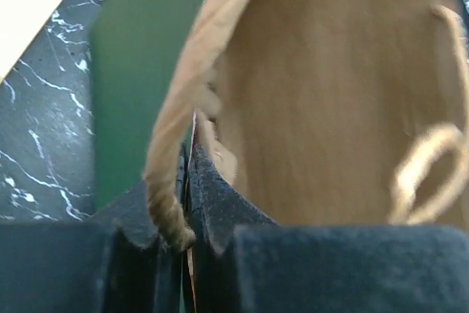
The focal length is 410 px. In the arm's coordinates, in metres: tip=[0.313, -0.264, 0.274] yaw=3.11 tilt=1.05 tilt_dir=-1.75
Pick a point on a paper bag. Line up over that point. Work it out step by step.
Paper bag: pixel (325, 80)
Where the gripper would land: (119, 157)
Error right in the picture ≈ 0.098 m
Error up in the picture ≈ 0.042 m
Picture right, in the arm's axes = (cos(yaw), sin(yaw)) = (cos(3.11), sin(3.11)) = (-1.000, 0.032)
Picture up, in the arm's axes = (-sin(yaw), cos(yaw)) = (-0.032, -1.000)
Move = error right × picture right + error up × picture up = 0.098 × (-1.000, 0.032) + 0.042 × (-0.032, -1.000) = (-0.099, -0.039) m
Target = tip + move = (0.313, -0.264) + (-0.099, -0.039) = (0.214, -0.303) m
Length of the move = √((-0.099)² + (-0.039)²) = 0.106 m
Lined up to begin with (within 0.02 m)? 0.106 ≥ 0.02, so no
